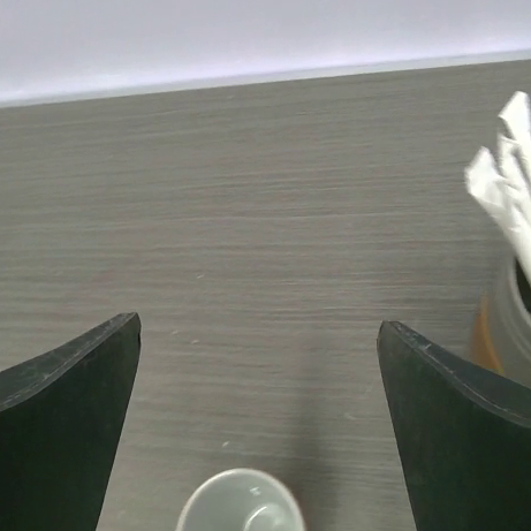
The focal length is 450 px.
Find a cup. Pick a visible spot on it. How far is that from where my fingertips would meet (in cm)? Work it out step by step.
Where the fingertips would meet: at (257, 330), depth ≈ 14.9 cm
Cup: at (242, 511), depth ≈ 29.3 cm
Ahead = object depth - fingertip depth = 29.3 - 14.9 = 14.4 cm
Right of the fingertips ≈ -1.2 cm
Down from the fingertips ≈ 13.6 cm
Total distance = √(ahead² + right² + down²) = √(14.4² + (-1.2)² + 13.6²) = 19.8 cm
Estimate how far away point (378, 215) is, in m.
0.412
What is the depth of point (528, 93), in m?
0.449
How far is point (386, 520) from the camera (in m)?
0.294
